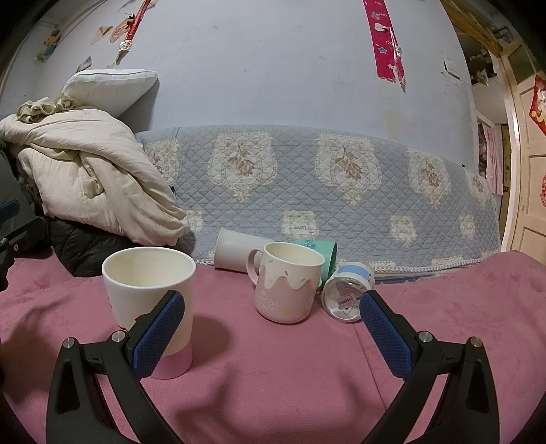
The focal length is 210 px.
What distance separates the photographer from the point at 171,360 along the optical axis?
13.8 cm

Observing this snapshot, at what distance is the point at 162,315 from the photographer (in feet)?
0.264

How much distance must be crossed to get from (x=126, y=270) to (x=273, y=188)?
43.0 centimetres

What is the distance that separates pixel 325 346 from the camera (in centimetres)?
23.2

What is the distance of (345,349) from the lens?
22.9 cm

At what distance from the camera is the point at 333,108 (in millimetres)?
577

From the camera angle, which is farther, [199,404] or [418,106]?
[418,106]

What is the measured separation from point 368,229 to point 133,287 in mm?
518

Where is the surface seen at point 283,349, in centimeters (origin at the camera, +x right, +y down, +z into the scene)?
(1.2, 13.8, 21.6)

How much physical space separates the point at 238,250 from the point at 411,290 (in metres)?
0.359

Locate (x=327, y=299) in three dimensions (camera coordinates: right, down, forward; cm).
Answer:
(8.5, 10.8, 30.9)

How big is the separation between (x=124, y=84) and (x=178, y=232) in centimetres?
55.7

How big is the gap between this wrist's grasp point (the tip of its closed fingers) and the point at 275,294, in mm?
127

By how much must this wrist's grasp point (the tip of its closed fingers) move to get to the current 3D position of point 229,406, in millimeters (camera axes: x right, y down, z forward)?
(-39, 115, 2)

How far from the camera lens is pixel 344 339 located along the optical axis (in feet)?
0.820

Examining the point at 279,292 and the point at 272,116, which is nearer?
the point at 279,292

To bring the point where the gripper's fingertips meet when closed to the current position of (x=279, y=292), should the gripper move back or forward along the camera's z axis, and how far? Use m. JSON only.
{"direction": "forward", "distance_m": 0.117}

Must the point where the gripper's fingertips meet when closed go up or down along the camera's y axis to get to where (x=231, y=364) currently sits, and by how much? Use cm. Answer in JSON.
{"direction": "down", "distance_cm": 10.2}

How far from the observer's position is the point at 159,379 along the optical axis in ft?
0.445

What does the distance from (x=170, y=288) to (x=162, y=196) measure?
1.120 feet

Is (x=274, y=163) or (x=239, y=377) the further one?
(x=274, y=163)

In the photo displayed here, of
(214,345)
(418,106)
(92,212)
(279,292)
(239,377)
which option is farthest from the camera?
(418,106)

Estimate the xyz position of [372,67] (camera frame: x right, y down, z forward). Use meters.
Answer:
(0.359, -0.587, 0.524)

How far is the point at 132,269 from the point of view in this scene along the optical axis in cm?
15.9

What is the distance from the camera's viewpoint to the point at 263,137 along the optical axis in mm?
541

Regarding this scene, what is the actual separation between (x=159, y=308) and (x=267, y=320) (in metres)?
0.206

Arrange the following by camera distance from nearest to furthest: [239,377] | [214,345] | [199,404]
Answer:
[199,404], [239,377], [214,345]
